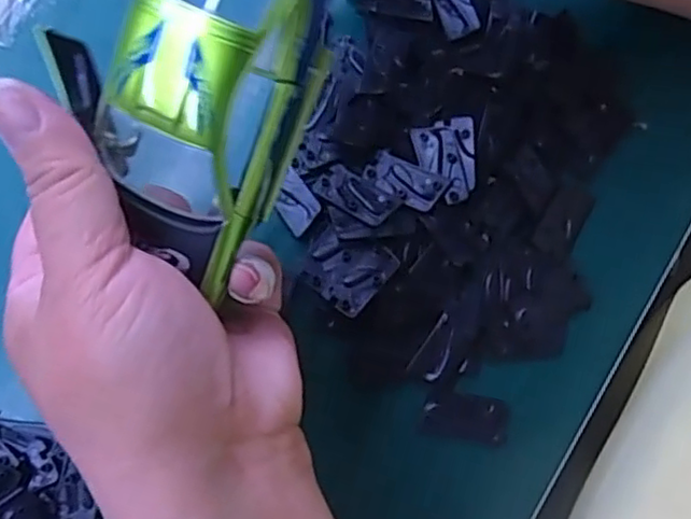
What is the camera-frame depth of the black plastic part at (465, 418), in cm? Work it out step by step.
Opposite edges: (422, 409), (507, 424)
True size across the line of sight ≈ 3.4 cm
Size in the image = √((507 − 422)² + (424 − 409)²) = 86 px
Focal length ≈ 710 px
Depth = focal length × true size / size in the image = 710 × 3.4 / 86 = 28.1 cm
